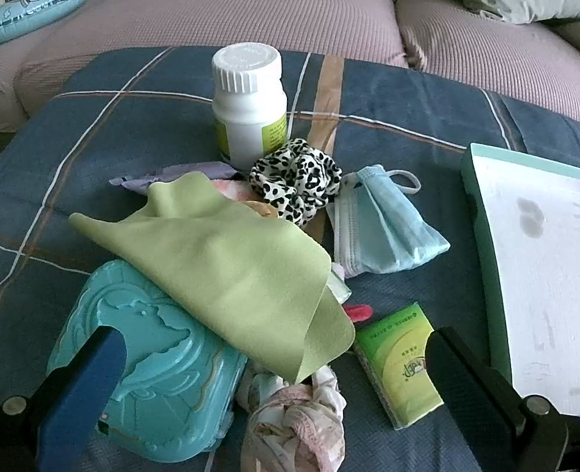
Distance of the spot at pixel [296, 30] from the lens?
Its depth is about 473 mm.
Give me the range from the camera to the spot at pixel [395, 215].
The spot at pixel [395, 215] sits about 229 mm away.
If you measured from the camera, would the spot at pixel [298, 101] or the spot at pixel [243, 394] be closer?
The spot at pixel [243, 394] is closer.
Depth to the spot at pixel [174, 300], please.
Close to 138 mm.
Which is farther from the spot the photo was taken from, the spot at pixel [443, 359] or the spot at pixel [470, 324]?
The spot at pixel [470, 324] sits farther back.
